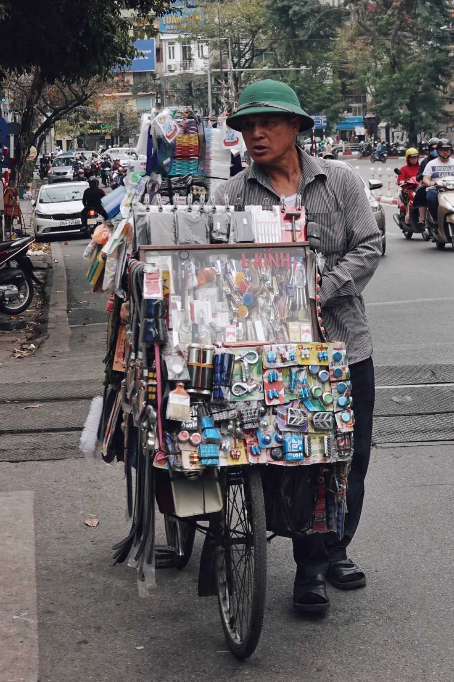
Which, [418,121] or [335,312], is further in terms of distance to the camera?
[418,121]

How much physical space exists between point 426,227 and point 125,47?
256 inches

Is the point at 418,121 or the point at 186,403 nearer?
the point at 186,403

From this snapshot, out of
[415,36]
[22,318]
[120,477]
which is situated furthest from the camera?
[415,36]

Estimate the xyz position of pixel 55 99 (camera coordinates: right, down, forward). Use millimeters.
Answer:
(-9454, -13305, 54250)

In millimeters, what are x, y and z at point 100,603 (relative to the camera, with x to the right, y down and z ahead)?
(-513, 1064, 3990)

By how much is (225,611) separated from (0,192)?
38.7ft

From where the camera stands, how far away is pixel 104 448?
4148mm

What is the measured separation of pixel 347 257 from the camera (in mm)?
3857

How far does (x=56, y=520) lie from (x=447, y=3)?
71866mm

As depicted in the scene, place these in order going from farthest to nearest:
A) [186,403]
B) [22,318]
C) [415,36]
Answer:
[415,36]
[22,318]
[186,403]

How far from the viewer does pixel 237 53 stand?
3061 inches

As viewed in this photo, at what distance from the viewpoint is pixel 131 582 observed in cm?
424

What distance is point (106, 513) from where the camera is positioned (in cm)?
510

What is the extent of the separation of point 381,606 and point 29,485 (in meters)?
2.48

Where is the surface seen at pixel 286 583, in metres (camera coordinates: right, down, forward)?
(0.25, 1.02, 4.16)

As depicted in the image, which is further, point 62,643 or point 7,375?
point 7,375

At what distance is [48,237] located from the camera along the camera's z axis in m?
25.7

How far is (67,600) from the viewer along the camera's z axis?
4.03m

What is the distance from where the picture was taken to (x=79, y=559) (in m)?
4.49

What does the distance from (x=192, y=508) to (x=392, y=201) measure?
2810 centimetres

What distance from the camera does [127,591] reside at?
4125 mm

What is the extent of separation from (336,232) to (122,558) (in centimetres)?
162
